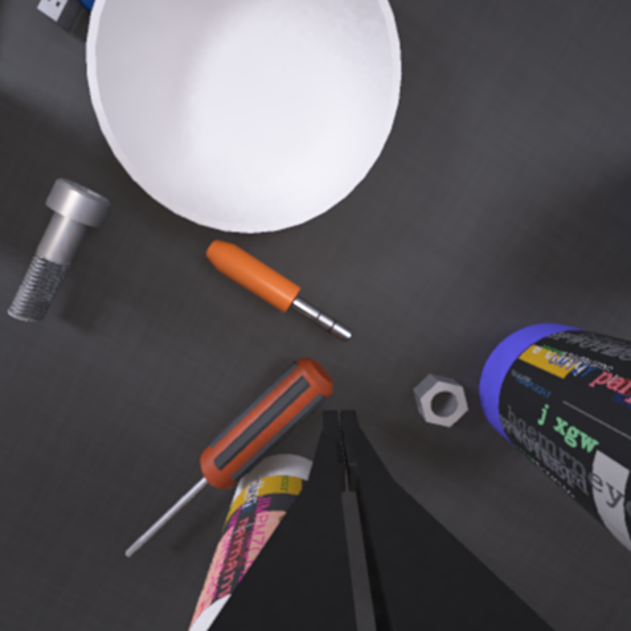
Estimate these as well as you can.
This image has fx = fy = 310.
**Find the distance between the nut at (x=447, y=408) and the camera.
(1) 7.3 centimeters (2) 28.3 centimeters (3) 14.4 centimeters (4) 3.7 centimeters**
(3) 14.4 centimeters

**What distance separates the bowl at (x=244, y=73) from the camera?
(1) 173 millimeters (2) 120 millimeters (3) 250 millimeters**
(2) 120 millimeters

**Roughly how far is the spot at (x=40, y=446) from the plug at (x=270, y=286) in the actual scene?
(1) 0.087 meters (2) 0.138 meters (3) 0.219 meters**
(2) 0.138 meters

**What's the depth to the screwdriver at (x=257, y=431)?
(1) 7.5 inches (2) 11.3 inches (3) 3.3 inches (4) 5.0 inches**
(4) 5.0 inches

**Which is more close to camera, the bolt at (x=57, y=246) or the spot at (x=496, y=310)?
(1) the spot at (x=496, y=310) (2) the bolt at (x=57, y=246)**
(2) the bolt at (x=57, y=246)

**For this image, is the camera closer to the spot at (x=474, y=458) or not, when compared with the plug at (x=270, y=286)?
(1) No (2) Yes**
(1) No

